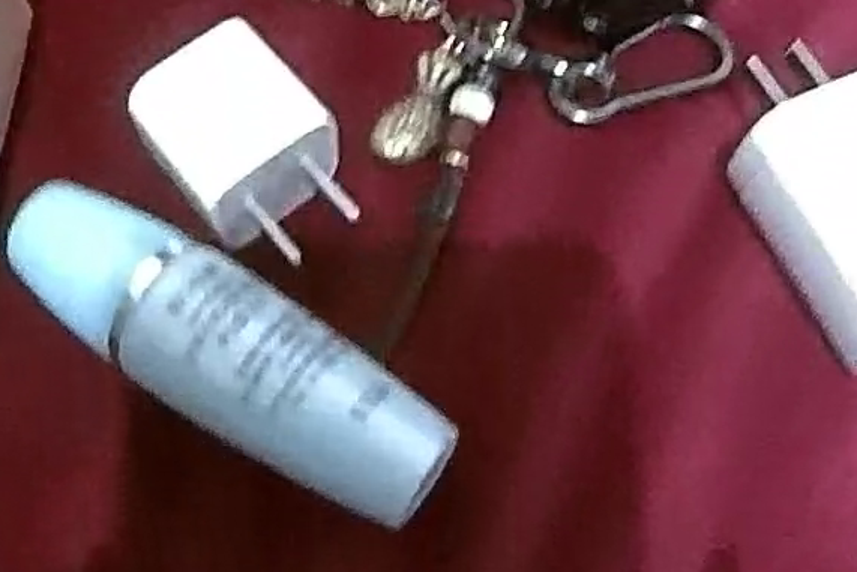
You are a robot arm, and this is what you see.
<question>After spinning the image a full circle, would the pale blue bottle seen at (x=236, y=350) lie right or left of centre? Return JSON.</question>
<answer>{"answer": "left"}</answer>
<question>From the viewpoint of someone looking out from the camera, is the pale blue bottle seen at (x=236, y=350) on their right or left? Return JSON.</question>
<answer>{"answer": "left"}</answer>
